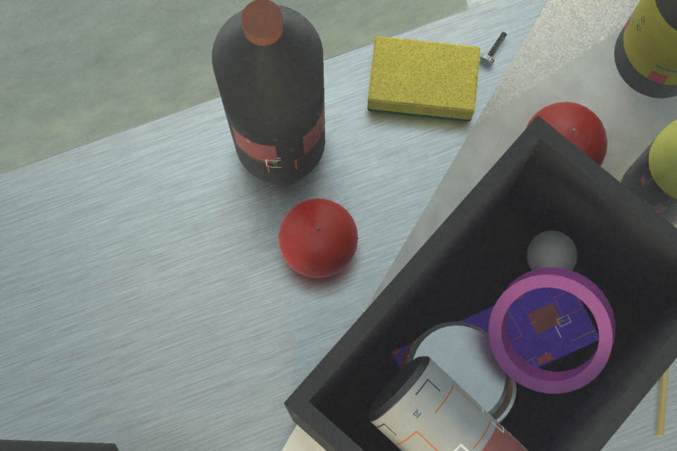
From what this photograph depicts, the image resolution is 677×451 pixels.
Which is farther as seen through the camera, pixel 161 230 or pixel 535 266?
pixel 161 230

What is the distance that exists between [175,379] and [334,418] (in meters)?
0.153

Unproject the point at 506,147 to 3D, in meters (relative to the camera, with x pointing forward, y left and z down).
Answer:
(1.197, -0.163, -0.075)

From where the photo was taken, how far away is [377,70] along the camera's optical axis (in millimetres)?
1181

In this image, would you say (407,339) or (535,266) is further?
(407,339)

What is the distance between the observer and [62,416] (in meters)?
1.143

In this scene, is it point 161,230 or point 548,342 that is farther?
point 161,230

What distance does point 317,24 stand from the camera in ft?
5.878

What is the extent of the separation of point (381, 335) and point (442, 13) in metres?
0.962

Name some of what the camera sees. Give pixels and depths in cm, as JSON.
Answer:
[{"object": "bolt", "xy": [495, 47], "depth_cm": 121.2}, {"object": "bottle", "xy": [272, 90], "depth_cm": 94.9}]

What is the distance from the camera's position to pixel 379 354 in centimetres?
115.0

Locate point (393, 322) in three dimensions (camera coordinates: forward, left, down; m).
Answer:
(1.091, -0.048, 0.085)

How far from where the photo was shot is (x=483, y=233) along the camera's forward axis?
1.176 m

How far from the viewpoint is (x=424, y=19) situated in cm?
193.7

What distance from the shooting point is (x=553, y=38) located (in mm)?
1221

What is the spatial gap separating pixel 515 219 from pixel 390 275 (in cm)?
13.1

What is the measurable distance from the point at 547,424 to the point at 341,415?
0.189 metres

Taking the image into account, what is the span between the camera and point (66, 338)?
1.158 meters
